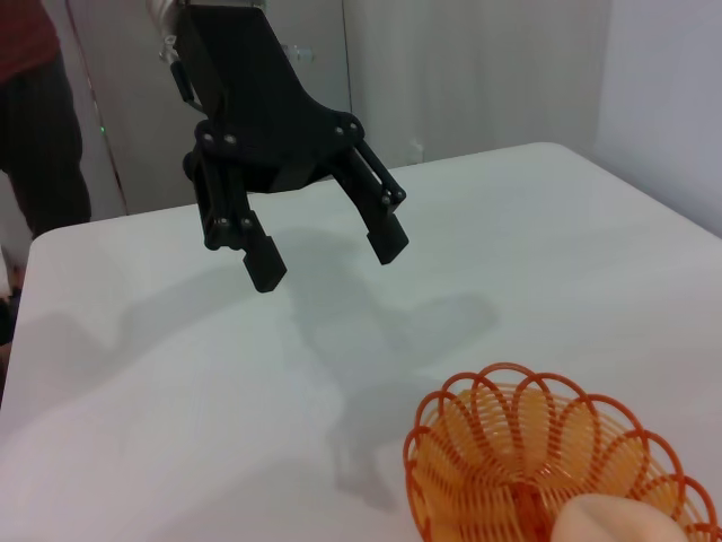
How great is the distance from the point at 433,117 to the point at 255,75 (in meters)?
1.310

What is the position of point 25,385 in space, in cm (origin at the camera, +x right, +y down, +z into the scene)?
(-24.6, 8.1, 49.5)

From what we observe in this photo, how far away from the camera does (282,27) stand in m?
1.980

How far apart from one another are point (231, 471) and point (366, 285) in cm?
22.3

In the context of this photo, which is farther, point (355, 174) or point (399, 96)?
point (399, 96)

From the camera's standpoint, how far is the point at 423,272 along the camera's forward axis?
611 millimetres

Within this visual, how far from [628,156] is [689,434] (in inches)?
16.63

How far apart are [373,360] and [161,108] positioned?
1708 mm

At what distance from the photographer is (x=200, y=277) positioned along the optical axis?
616mm

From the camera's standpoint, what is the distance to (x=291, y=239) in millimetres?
670

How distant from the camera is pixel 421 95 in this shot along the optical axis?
5.312 feet

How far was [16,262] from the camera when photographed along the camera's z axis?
2.082 meters

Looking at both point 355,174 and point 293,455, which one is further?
point 293,455

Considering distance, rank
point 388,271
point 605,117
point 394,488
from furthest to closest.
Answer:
point 605,117 → point 388,271 → point 394,488

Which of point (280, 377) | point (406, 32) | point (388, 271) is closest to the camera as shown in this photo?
point (280, 377)

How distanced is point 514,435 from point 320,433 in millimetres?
126

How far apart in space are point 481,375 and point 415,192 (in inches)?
15.13

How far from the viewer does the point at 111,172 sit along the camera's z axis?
6.835 feet

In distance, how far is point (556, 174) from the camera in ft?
2.570

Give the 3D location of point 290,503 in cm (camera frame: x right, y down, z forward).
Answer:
(-4.5, 13.3, 39.9)

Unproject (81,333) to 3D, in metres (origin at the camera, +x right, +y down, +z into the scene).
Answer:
(-0.228, 0.048, 0.548)

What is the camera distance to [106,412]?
0.469 m

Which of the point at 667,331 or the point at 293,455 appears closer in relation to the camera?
the point at 293,455
